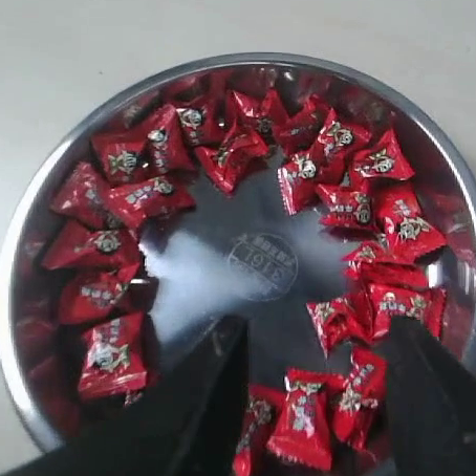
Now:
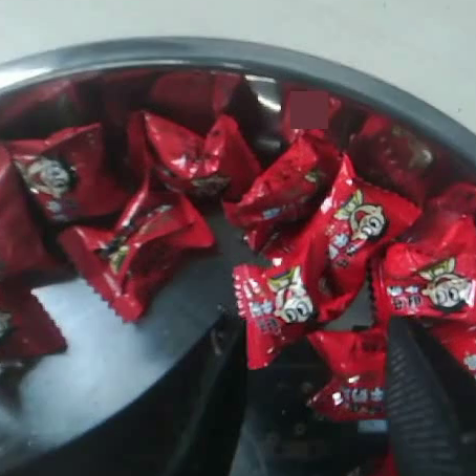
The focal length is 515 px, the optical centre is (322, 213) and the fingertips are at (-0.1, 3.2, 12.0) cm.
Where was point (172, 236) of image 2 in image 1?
[248, 148]
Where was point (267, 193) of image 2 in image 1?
[292, 123]
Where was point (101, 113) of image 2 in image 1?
[212, 91]
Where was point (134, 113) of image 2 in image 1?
[228, 90]
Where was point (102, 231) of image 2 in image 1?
[213, 149]
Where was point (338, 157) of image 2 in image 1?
[327, 109]
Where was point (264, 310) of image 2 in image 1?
[293, 176]
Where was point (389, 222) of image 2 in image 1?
[355, 138]
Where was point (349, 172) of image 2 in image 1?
[333, 114]
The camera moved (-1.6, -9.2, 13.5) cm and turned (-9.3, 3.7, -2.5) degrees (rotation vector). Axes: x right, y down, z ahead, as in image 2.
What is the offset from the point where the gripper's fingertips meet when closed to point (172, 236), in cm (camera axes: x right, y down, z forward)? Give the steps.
In image 1: (248, 148)
Lens distortion: small
Corrected for the turn = (248, 148) rotated by (9.3, -3.7, 2.5) degrees = (215, 55)
Disparity in y = 55 − 236 = -181 px
Pixels from centre = 55 − 213 = -158 px
Depth = (focal length × move down − pixels from centre × move ahead) ÷ disparity = (515 × (-9.2) − (-158) × 13.5) ÷ (-181) = (-4738 − (-2133)) ÷ (-181) = -2605 ÷ (-181) = 14.4 cm
Right of the camera = (x − centre x) × depth ÷ focal length = (172 − 322) × 14.4 ÷ 515 = -4.2 cm
Down from the camera = (y − centre y) × depth ÷ focal length = (236 − 213) × 14.4 ÷ 515 = 0.6 cm
Offset = (right, down, depth) − fingertips = (-4.2, 0.6, 14.4) − (-0.1, 3.2, 12.0) = (-4.1, -2.6, 2.4) cm
Would the fingertips close on that exact spot? no
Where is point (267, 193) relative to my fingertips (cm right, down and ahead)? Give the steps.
In image 1: (292, 123)
Lens distortion: small
Corrected for the turn = (292, 123) rotated by (9.3, -3.7, 2.5) degrees = (262, 31)
Disparity in y = 31 − 193 = -162 px
Pixels from centre = 31 − 213 = -182 px
Depth = (focal length × move down − pixels from centre × move ahead) ÷ disparity = (515 × (-9.2) − (-182) × 13.5) ÷ (-162) = (-4738 − (-2457)) ÷ (-162) = -2281 ÷ (-162) = 14.1 cm
Right of the camera = (x − centre x) × depth ÷ focal length = (267 − 322) × 14.1 ÷ 515 = -1.5 cm
Down from the camera = (y − centre y) × depth ÷ focal length = (193 − 213) × 14.1 ÷ 515 = -0.5 cm
Offset = (right, down, depth) − fingertips = (-1.5, -0.5, 14.1) − (-0.1, 3.2, 12.0) = (-1.4, -3.7, 2.1) cm
Would the fingertips close on that exact spot? no
